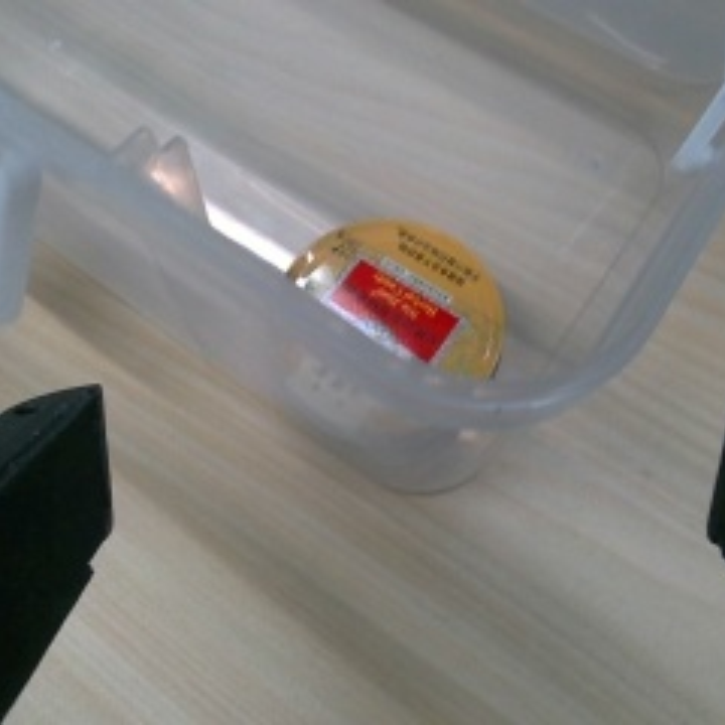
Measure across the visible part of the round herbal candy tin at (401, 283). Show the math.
Actual size: about 6.5 cm
Opposite edges: (319, 242), (502, 334)
Apparent size = sqrt((502 - 319)^2 + (334 - 242)^2) = 205 px
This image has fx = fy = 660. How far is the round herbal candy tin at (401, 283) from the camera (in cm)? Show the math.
Distance from the camera = focal length * actual size / apparent size = 660 * 6.5 / 205 = 20.9 cm
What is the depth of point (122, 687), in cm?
18.3
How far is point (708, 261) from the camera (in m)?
0.24
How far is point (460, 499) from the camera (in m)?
0.20
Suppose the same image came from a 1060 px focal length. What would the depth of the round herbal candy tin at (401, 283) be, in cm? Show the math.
Distance from the camera = focal length * actual size / apparent size = 1060 * 6.5 / 205 = 33.6 cm
